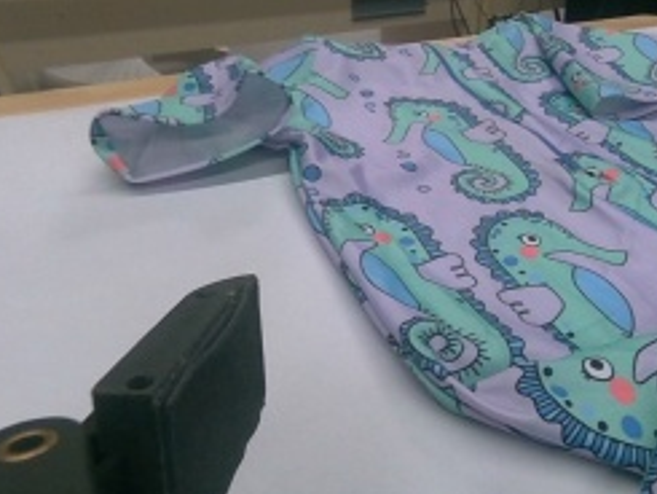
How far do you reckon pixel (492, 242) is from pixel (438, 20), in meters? Approx. 1.480 m
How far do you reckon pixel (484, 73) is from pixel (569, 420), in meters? Approx. 0.287 m
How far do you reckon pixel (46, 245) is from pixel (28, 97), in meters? Approx. 0.229 m
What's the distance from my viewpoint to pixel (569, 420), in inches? Approx. 6.1 in
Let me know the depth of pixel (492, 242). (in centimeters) Approx. 24.1 cm
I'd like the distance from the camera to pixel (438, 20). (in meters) Approx. 1.571 m
